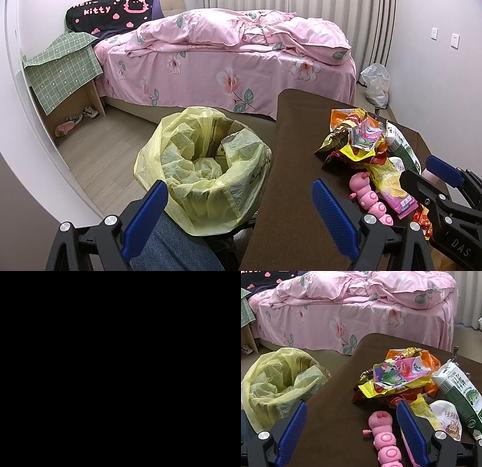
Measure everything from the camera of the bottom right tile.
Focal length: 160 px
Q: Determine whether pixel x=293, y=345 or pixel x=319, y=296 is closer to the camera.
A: Pixel x=319, y=296.
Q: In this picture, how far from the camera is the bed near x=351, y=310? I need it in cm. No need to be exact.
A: 67 cm.
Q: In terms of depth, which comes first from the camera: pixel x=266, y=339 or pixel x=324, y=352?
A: Pixel x=324, y=352.
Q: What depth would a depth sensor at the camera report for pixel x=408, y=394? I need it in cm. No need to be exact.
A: 25 cm.
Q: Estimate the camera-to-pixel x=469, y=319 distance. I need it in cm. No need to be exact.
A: 179 cm.
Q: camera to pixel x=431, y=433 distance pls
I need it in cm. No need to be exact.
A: 8 cm.
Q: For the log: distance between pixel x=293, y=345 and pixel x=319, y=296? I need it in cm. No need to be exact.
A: 55 cm.
